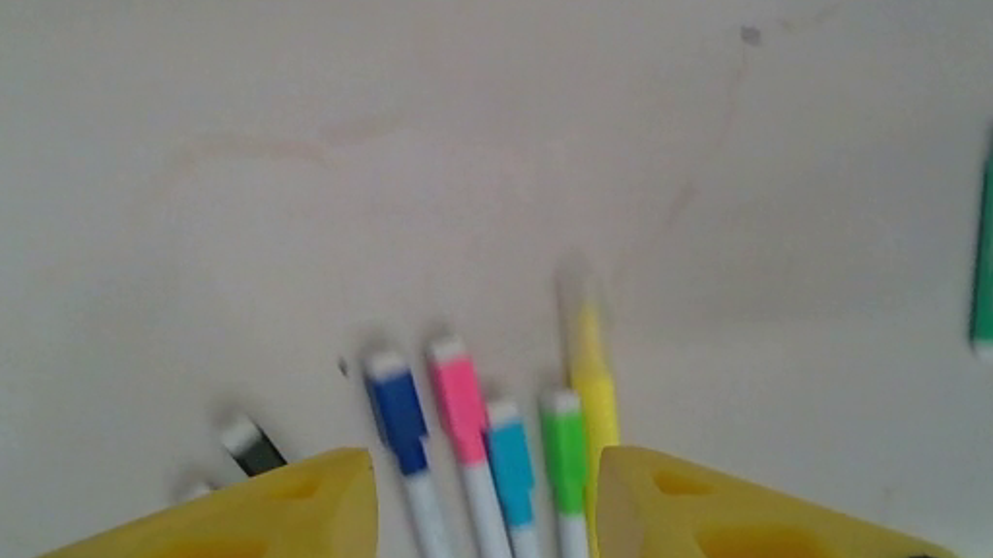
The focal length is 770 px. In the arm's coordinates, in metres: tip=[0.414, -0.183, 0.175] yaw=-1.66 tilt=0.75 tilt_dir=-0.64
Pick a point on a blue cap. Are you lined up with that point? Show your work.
Blue cap: at (505, 436)
Where the gripper would land, going straight down: (267, 397)
Offset right in the picture ≈ 0.075 m
Offset up in the picture ≈ -0.015 m
Picture right, in the arm's axes = (cos(yaw), sin(yaw)) = (cos(-1.66), sin(-1.66)) = (-0.089, -0.996)
Picture up, in the arm's axes = (-sin(yaw), cos(yaw)) = (0.996, -0.089)
Move = offset right × picture right + offset up × picture up = 0.075 × (-0.089, -0.996) + (-0.015) × (0.996, -0.089) = (-0.022, -0.073) m
Target = tip + move = (0.414, -0.183) + (-0.022, -0.073) = (0.392, -0.256) m
Length of the move = √((-0.022)² + (-0.073)²) = 0.076 m
Lined up (within 0.02 m)? 0.076 ≥ 0.02, so no
